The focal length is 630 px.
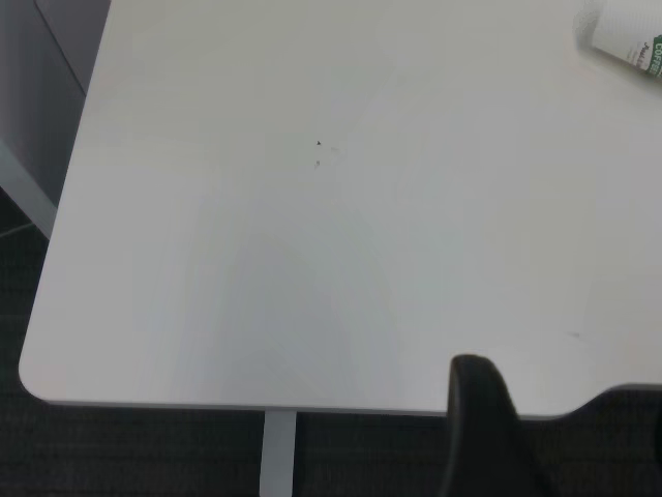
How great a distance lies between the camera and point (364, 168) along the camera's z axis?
0.569m

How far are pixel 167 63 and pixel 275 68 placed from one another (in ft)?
0.351

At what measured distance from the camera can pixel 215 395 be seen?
48.7 cm

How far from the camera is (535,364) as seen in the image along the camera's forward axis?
0.491 meters

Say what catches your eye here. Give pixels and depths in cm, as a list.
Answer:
- cup [630,37]: 56.4 cm

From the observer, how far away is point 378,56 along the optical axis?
0.622 m

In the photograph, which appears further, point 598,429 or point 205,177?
point 598,429

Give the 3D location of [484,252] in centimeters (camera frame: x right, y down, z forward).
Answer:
(12.3, -0.3, 53.2)

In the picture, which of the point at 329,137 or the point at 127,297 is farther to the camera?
the point at 329,137

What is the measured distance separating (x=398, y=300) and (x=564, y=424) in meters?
0.960

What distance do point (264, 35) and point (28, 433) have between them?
1.087 metres

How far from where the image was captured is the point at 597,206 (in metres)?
0.547

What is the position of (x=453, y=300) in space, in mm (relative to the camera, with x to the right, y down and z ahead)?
(94, 36, 514)

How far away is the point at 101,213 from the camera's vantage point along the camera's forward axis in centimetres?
55.6

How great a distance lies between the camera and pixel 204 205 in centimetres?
55.7

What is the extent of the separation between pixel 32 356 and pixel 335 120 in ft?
1.071

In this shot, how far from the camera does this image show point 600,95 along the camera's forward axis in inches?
23.44

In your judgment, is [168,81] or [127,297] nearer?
[127,297]
